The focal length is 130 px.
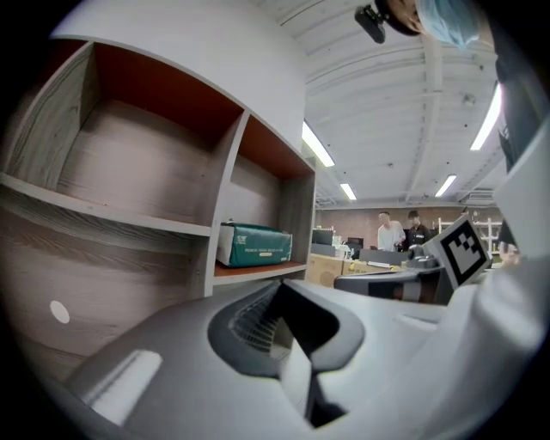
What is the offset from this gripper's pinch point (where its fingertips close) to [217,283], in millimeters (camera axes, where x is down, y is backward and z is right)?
(36, -45, -88)

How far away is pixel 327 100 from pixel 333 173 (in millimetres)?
1972

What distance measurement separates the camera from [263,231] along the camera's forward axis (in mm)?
245

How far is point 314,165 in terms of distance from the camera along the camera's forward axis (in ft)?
1.22

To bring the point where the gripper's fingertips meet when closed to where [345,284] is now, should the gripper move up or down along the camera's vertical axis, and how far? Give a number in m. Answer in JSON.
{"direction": "down", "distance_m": 0.030}

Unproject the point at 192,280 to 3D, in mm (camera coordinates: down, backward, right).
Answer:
(107, -184, -143)

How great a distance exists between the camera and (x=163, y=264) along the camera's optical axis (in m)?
0.19

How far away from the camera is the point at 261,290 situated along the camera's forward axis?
8.8 cm

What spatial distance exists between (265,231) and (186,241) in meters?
0.16

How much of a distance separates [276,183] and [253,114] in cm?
25.6

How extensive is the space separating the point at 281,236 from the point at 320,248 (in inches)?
87.64

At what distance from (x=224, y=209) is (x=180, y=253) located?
0.14 m

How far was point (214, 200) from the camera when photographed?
166 mm

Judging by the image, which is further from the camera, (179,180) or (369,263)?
(369,263)

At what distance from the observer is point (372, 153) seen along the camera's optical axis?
2.05m

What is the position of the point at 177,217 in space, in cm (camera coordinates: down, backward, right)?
(0.1, -22.4, -20.1)

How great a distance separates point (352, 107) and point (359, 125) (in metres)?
0.35

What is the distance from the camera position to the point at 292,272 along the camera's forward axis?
13.66 inches

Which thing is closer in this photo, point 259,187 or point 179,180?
point 179,180

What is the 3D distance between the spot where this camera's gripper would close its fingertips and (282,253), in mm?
178

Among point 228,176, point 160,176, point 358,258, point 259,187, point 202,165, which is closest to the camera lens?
point 228,176

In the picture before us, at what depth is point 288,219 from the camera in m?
0.40

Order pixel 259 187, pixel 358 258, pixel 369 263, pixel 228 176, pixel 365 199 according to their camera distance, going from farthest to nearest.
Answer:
pixel 365 199 > pixel 358 258 > pixel 369 263 > pixel 259 187 > pixel 228 176

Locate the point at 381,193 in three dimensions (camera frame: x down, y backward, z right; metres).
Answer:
(-0.755, -3.441, 3.311)

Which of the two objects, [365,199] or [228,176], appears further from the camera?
[365,199]

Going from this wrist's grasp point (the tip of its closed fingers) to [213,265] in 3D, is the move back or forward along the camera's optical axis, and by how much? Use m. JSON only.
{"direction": "forward", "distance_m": 0.044}

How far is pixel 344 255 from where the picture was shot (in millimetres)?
2136
